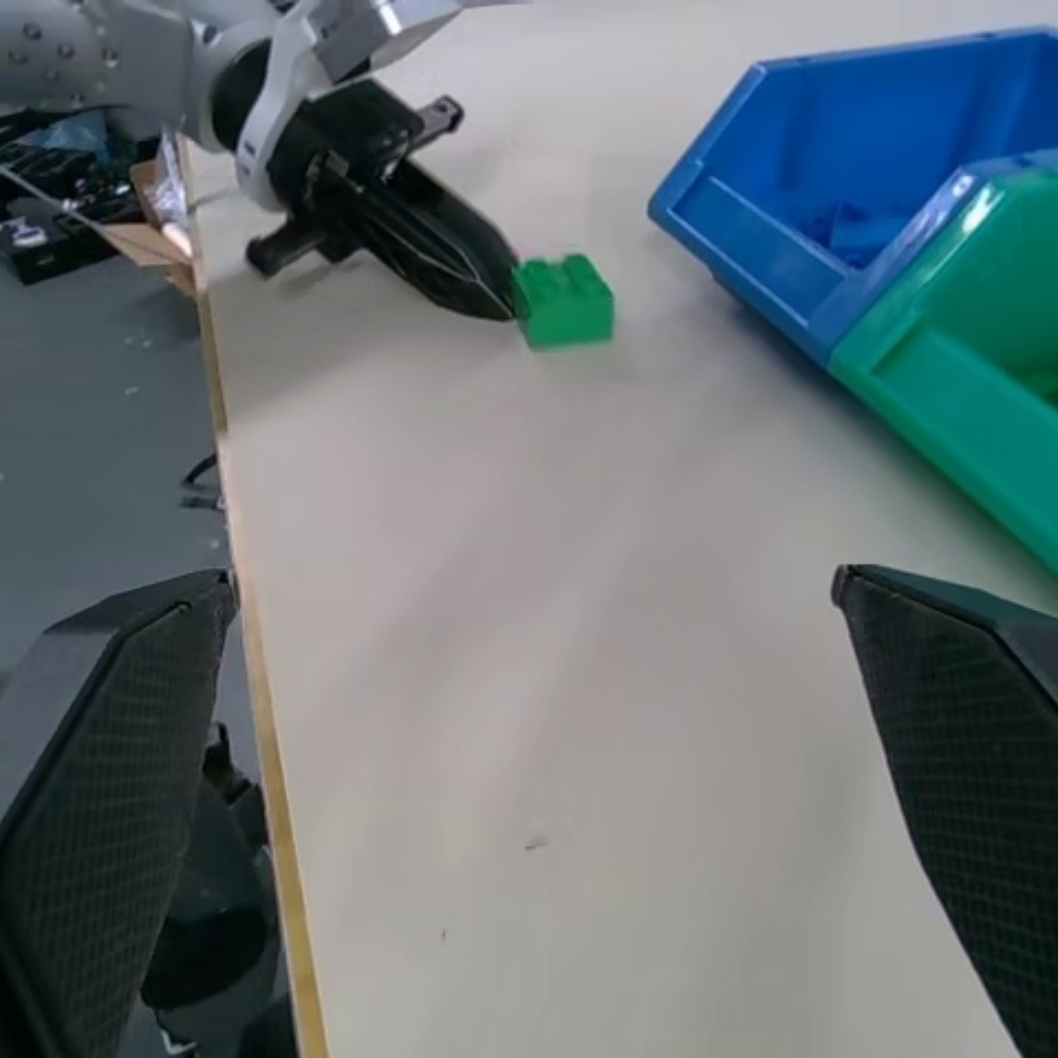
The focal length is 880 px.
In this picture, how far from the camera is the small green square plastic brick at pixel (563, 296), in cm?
32.2

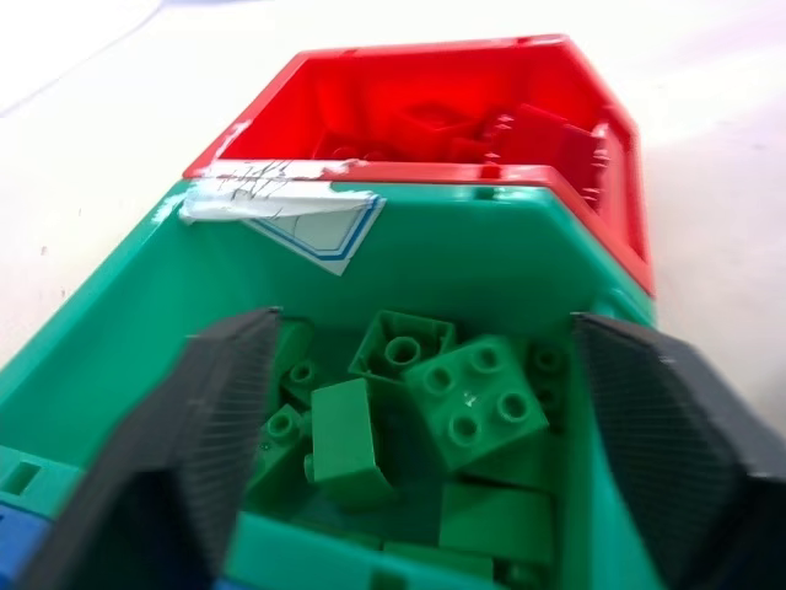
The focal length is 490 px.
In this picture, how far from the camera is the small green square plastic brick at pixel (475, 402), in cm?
15.0

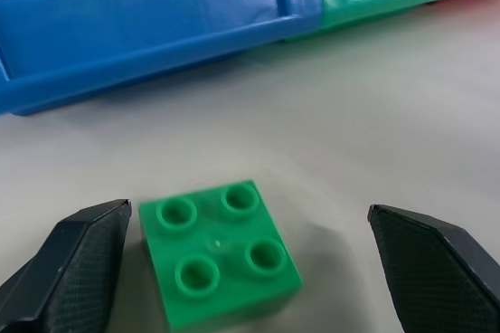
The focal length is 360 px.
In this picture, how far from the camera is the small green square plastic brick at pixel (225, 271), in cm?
8.2

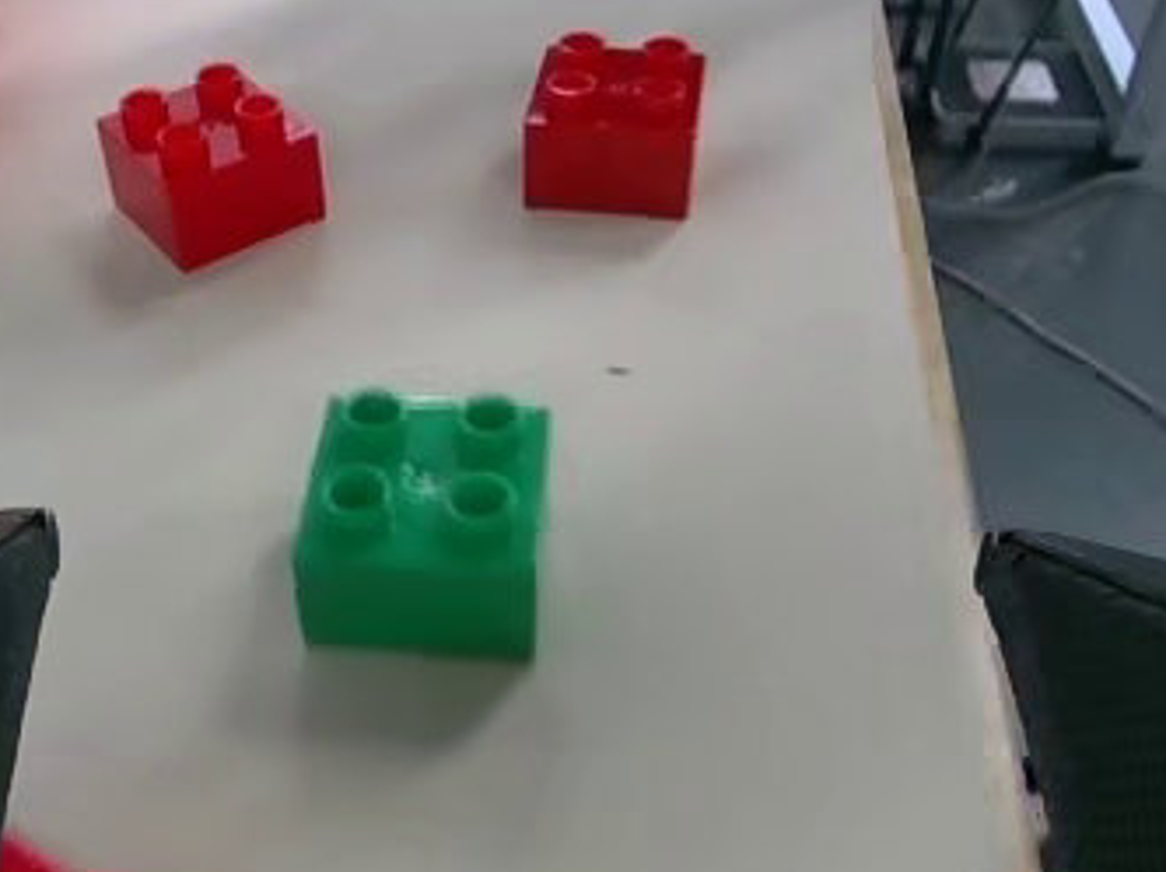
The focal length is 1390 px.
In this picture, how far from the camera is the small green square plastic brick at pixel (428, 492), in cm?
18.9

